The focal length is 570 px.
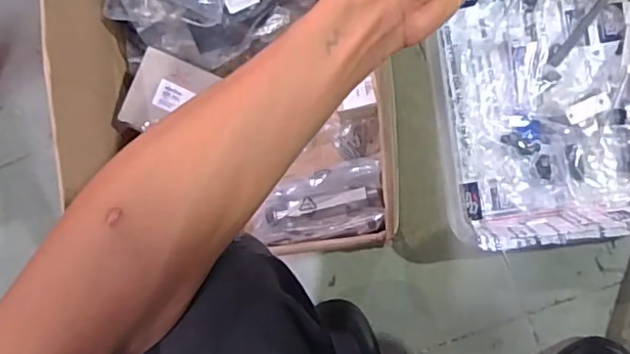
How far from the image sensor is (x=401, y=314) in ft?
2.150

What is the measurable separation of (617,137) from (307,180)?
343 mm

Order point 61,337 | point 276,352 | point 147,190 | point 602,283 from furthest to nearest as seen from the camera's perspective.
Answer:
point 602,283 → point 276,352 → point 147,190 → point 61,337

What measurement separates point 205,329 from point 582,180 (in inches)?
19.81

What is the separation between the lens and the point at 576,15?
0.645m

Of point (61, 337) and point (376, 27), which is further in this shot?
point (376, 27)

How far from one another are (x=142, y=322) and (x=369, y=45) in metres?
0.179

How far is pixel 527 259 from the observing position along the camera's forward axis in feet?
2.105

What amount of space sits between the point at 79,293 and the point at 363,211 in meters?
0.424

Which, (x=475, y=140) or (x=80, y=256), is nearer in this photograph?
(x=80, y=256)

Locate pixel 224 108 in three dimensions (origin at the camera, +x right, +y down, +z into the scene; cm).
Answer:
(-4.3, -3.2, 27.4)

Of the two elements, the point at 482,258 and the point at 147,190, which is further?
the point at 482,258

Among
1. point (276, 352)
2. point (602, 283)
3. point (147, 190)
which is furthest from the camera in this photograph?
point (602, 283)

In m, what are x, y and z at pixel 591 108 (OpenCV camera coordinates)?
(0.302, -0.074, 0.624)

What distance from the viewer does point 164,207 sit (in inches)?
9.79

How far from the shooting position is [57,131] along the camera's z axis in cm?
54.2

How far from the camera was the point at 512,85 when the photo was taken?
25.26 inches

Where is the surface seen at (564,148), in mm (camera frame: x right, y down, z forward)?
(277, -31, 632)

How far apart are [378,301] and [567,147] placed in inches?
10.76

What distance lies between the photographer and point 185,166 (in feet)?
0.845

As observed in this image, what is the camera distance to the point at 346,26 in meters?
0.299

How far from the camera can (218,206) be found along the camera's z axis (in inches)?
10.43
